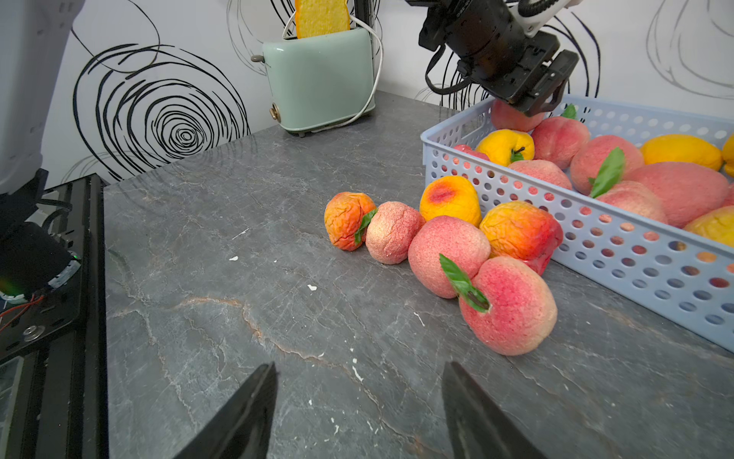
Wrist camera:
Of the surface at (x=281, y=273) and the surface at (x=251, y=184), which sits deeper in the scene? surface at (x=251, y=184)
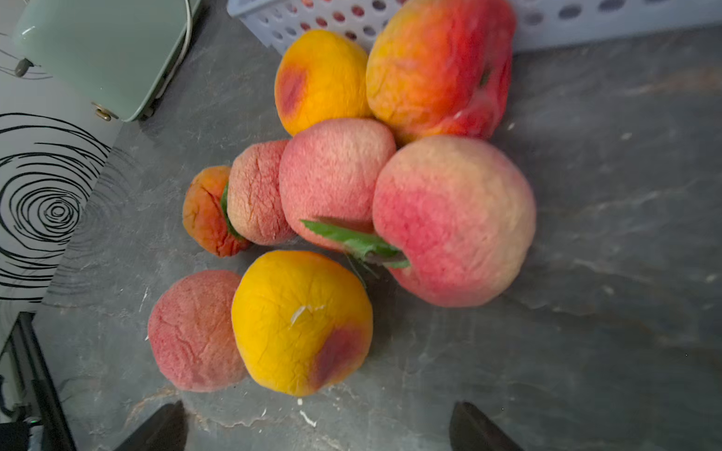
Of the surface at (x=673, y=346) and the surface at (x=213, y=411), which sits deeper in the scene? surface at (x=213, y=411)
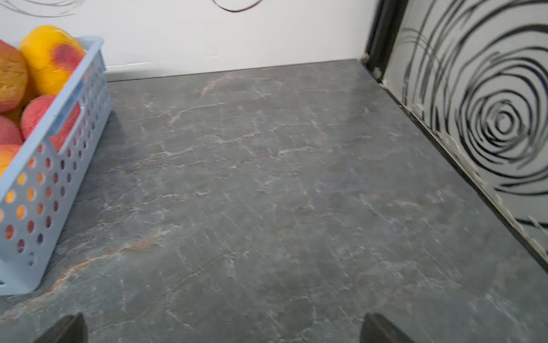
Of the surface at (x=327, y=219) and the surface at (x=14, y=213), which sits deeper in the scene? surface at (x=327, y=219)
